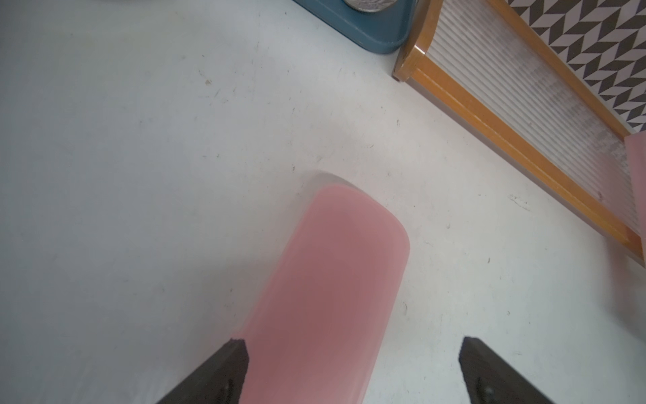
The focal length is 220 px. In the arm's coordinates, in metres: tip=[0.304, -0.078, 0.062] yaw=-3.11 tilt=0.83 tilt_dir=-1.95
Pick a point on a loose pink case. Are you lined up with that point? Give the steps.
Loose pink case: pixel (335, 279)
Where the gripper would land if it went straight down: (312, 325)
Offset right in the image ≈ 0.015 m
Offset up in the image ≈ 0.025 m
Image right, in the arm's axes = (cos(yaw), sin(yaw)) = (cos(-3.11), sin(-3.11)) = (-1.000, -0.032)
Image up, in the arm's axes = (-sin(yaw), cos(yaw)) = (0.032, -1.000)
Move = offset right * image right + offset up * image up = 0.015 * (-1.000, -0.032) + 0.025 * (0.032, -1.000) = (-0.014, -0.025) m
Target = tip + move = (0.304, -0.078) + (-0.014, -0.025) = (0.290, -0.103) m
Distance to move = sqrt((-0.014)^2 + (-0.025)^2) = 0.029 m
Lined up (within 0.02 m)? 0.029 >= 0.02, so no
